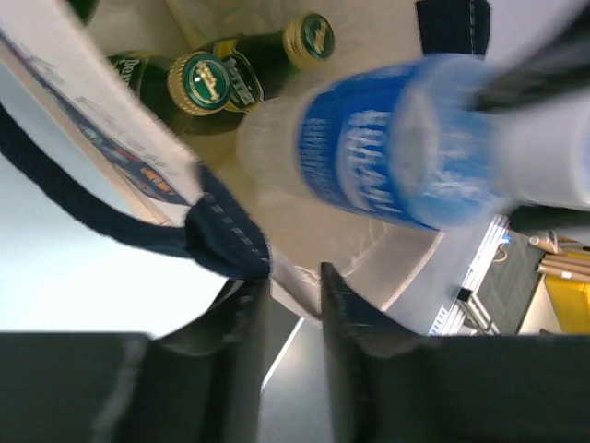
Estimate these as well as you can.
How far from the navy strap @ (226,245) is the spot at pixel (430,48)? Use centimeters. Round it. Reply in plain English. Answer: approx 16 cm
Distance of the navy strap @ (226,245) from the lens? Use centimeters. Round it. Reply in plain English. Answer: Somewhere near 11 cm.
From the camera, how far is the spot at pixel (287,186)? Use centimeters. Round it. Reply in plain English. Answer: Roughly 19 cm.
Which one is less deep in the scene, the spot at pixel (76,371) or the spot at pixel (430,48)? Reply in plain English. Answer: The spot at pixel (76,371) sits closer.
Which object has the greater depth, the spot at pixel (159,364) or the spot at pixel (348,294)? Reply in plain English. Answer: The spot at pixel (348,294).
